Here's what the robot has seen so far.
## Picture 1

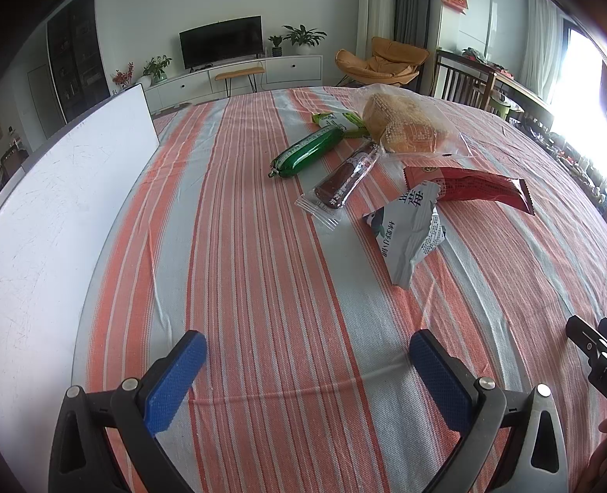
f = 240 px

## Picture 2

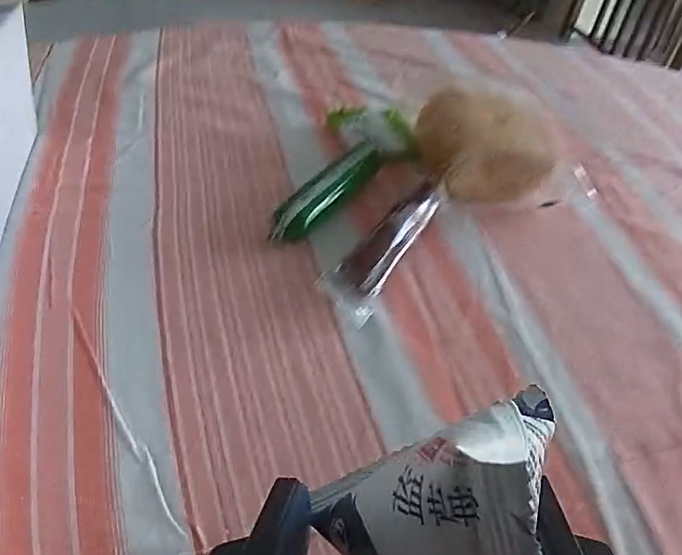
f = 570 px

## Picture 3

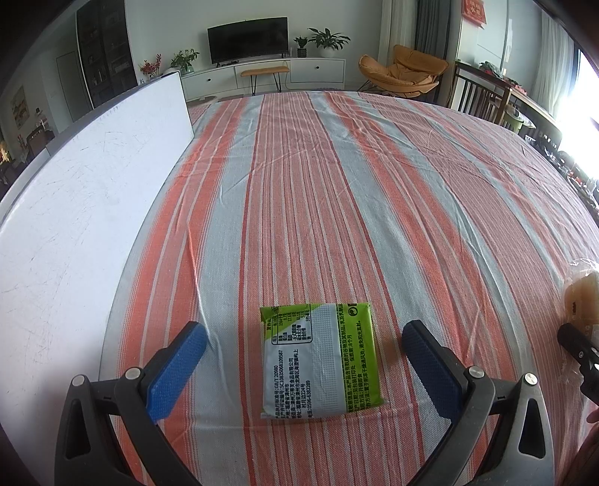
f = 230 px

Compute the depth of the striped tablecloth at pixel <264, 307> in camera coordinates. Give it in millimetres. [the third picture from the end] Around 123 millimeters.
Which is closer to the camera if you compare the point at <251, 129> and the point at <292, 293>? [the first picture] The point at <292, 293>.
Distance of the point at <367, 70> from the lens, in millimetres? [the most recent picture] Around 1350 millimeters.
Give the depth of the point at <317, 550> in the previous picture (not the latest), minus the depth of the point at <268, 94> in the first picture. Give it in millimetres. -200 millimeters.
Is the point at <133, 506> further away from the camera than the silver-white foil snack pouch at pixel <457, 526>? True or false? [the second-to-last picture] True.
